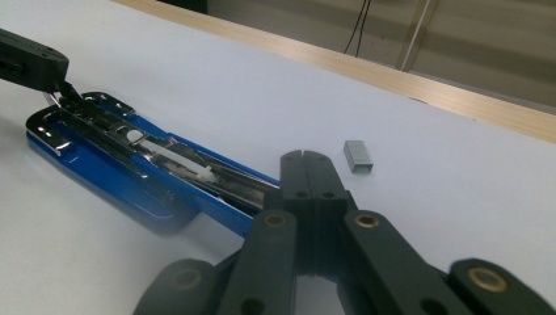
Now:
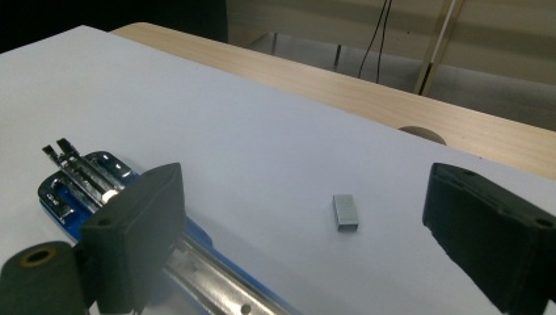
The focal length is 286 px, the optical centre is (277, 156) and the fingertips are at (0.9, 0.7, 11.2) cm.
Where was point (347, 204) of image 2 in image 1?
[360, 148]
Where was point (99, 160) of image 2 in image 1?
[96, 100]
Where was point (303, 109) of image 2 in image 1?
[302, 71]
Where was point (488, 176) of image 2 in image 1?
[483, 134]
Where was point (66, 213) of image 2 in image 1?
[62, 145]
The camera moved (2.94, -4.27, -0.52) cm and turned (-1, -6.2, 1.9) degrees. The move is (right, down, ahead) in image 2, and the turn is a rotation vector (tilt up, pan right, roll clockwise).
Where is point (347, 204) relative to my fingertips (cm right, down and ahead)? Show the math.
In image 1: (360, 148)
Lens distortion: small
Corrected for the turn = (360, 148) rotated by (1, 6.2, -1.9) degrees = (394, 139)
Parallax in y = 139 − 204 = -65 px
Pixels from centre = 139 − 156 = -17 px
Depth = (focal length × move down − pixels from centre × move ahead) / parallax = (286 × (-4.27) − (-17) × (-0.52)) / (-65) = (-1221.22 − 8.84) / (-65) = -1230.06 / (-65) = 18.9 cm
Right of the camera = (x − centre x) × depth / focal length = (347 − 277) × 18.9 / 286 = 4.6 cm
Down from the camera = (y − centre y) × depth / focal length = (204 − 156) × 18.9 / 286 = 3.2 cm
From the fingertips = (right, down, depth) − fingertips = (4.6, 3.2, 18.9) − (0.9, 0.7, 11.2) = (3.7, 2.5, 7.7) cm
Is that point where the fingertips would close? no
